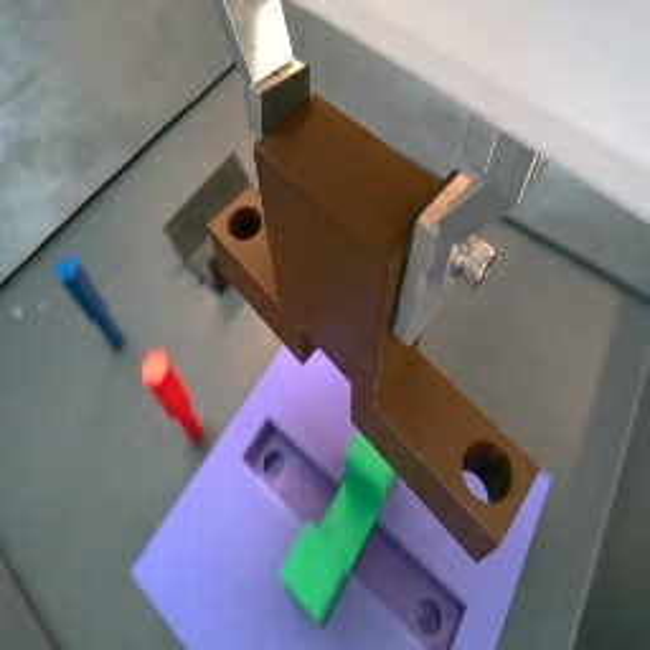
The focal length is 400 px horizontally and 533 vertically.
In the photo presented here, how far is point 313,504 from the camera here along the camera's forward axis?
0.330 meters

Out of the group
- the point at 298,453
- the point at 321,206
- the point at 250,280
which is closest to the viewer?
the point at 321,206

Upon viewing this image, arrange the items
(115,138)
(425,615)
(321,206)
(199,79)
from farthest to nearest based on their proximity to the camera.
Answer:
(199,79), (115,138), (425,615), (321,206)

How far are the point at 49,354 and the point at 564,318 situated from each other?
56.8cm

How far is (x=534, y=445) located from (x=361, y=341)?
294 mm

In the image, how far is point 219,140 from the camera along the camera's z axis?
1.901ft

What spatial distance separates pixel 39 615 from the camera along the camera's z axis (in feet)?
1.100

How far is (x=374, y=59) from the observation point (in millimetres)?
541

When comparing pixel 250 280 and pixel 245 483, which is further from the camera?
pixel 245 483

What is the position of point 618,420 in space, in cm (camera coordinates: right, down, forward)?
(28.7, 6.6, 37.5)

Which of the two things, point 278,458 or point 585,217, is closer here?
point 278,458

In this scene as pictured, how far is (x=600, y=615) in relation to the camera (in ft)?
0.986

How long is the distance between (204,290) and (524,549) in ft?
1.215

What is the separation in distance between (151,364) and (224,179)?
25.1 cm

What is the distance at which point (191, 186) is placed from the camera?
0.544m

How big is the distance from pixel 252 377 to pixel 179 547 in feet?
0.495

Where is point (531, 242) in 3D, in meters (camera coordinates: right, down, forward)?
(0.255, -0.076, 0.470)

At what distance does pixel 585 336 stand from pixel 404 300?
377 millimetres

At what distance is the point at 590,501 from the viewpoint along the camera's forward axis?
34.7 cm

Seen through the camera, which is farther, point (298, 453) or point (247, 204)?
point (298, 453)

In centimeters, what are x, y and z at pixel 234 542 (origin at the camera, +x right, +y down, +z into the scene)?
(-6.2, 12.2, 30.0)

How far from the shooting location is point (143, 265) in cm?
49.0

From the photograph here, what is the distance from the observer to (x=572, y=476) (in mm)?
356
